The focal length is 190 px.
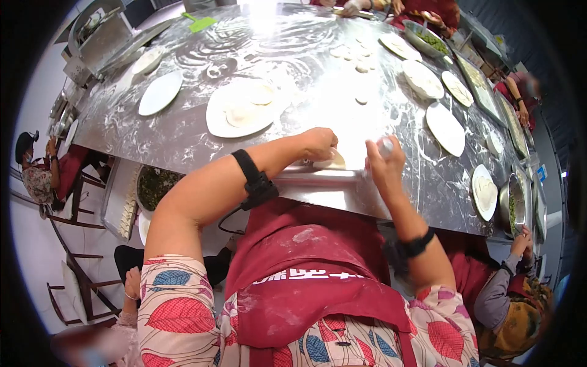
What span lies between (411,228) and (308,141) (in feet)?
0.792

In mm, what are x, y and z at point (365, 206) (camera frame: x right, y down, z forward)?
(154, 39, 402)

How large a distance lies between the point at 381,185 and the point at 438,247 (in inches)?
6.92

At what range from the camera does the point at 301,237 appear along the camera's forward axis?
1.259 feet

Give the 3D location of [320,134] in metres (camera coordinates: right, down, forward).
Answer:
(0.044, -0.098, 0.324)

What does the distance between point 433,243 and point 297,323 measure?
0.285 metres

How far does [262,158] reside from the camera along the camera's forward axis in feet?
0.848

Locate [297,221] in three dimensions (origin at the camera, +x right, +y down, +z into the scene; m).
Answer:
(0.003, 0.078, 0.449)

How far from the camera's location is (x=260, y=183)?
0.880 ft

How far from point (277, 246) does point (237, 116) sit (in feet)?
1.037

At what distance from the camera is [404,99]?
46.8 cm

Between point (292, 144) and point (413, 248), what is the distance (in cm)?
28.9

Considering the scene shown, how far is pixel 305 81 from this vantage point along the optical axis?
463 mm

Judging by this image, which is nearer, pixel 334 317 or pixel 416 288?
pixel 334 317

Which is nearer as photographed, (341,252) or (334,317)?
(334,317)

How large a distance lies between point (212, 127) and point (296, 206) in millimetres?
281

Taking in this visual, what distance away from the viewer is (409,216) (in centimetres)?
29.2

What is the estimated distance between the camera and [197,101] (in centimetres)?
43.4

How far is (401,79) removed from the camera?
49.3cm

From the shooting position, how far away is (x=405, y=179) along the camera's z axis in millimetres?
410
